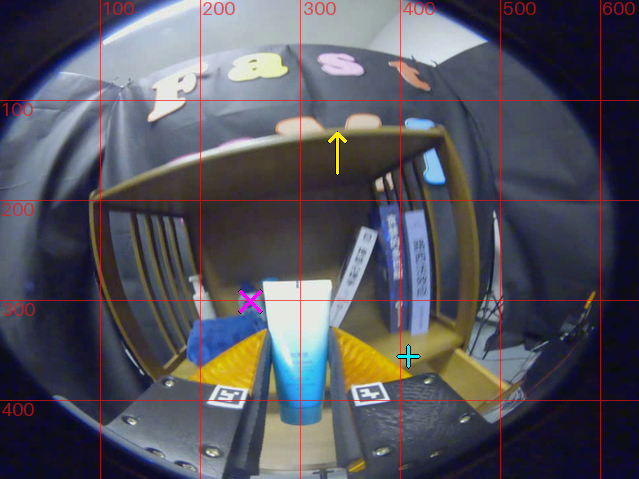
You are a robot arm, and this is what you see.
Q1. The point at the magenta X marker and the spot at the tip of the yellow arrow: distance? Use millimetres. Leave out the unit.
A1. 467

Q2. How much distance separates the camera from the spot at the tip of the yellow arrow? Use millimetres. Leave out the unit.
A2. 244

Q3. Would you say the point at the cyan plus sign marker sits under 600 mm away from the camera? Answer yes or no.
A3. yes

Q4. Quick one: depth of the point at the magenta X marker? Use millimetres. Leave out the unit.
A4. 509

